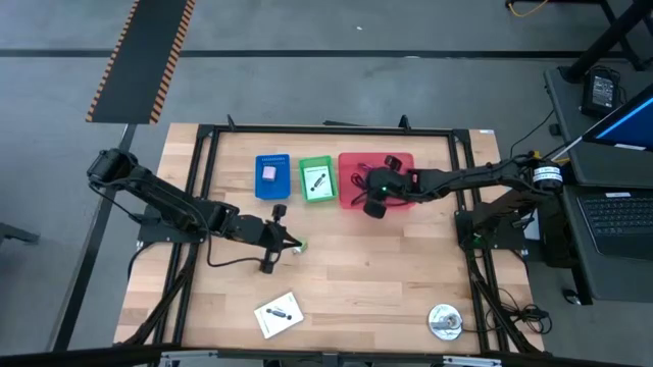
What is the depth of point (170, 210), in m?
0.884
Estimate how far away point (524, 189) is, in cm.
68.6
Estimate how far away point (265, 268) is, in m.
0.821
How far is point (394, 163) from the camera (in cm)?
95.5
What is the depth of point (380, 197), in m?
0.955
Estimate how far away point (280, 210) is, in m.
0.855
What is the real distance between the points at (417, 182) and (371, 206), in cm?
17.0
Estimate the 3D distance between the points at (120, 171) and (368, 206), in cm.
62.9
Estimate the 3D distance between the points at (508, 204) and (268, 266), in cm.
61.5
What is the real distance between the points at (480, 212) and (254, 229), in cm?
61.4
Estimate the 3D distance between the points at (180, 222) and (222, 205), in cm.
19.7
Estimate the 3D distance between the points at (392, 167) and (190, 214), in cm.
56.0
